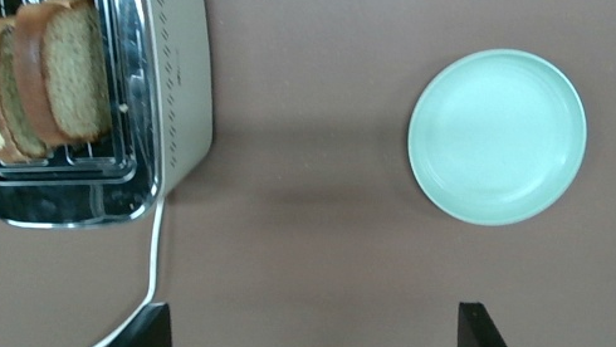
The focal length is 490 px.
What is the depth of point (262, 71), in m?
0.542
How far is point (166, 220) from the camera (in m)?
0.576
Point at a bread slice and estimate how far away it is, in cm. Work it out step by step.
Pixel: (59, 60)
Opposite edges: (51, 0), (69, 142)
Size in pixels = sqrt((69 - 51)^2 + (142 - 0)^2) = 143 px
Actual size ≈ 9.9 cm
Distance = focal length * actual size / size in pixels = 490 * 9.9 / 143 = 33.9 cm
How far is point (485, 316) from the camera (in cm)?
13.9
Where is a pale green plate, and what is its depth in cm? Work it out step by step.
Pixel: (498, 123)
Opposite edges: (409, 137), (586, 137)
Size in pixels = 586 - 409 = 177 px
Actual size ≈ 20.0 cm
Distance = focal length * actual size / size in pixels = 490 * 20.0 / 177 = 55.4 cm
